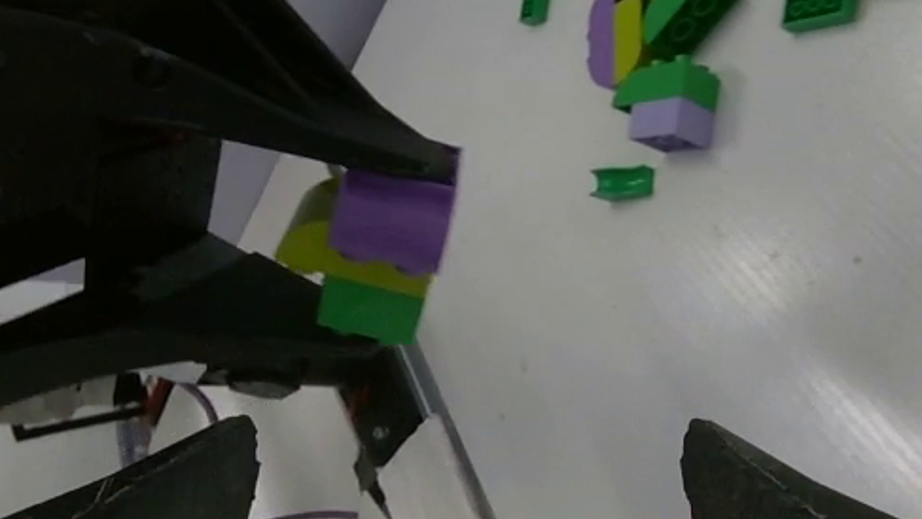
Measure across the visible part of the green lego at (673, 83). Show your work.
Physical size ≈ 5.1 cm
Edge pixels: (621, 83), (720, 83)
Apparent size = 720 - 621 = 99 px
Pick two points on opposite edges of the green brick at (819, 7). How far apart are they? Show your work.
Physical size ≈ 3.2 cm
Edge pixels: (784, 15), (856, 0)
Apparent size = √((856 - 784)² + (15 - 0)²) = 74 px
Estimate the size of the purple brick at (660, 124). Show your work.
Physical size ≈ 4.2 cm
Edge pixels: (631, 124), (712, 124)
Apparent size = 712 - 631 = 81 px
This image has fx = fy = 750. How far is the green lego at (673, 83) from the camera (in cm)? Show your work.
Depth = focal length × physical size / apparent size = 750 × 5.1 / 99 = 38.6 cm
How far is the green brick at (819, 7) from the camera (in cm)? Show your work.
Depth = focal length × physical size / apparent size = 750 × 3.2 / 74 = 32.4 cm
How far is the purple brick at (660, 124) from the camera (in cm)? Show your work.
Depth = focal length × physical size / apparent size = 750 × 4.2 / 81 = 38.9 cm
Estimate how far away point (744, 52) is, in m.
0.384
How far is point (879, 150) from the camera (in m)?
0.326
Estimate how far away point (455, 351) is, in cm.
55.5
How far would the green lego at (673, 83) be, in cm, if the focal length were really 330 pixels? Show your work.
Depth = focal length × physical size / apparent size = 330 × 5.1 / 99 = 17.0 cm
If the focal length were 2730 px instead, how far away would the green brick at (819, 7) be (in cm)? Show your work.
Depth = focal length × physical size / apparent size = 2730 × 3.2 / 74 = 118.1 cm
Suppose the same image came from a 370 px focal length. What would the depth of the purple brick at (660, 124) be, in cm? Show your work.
Depth = focal length × physical size / apparent size = 370 × 4.2 / 81 = 19.2 cm
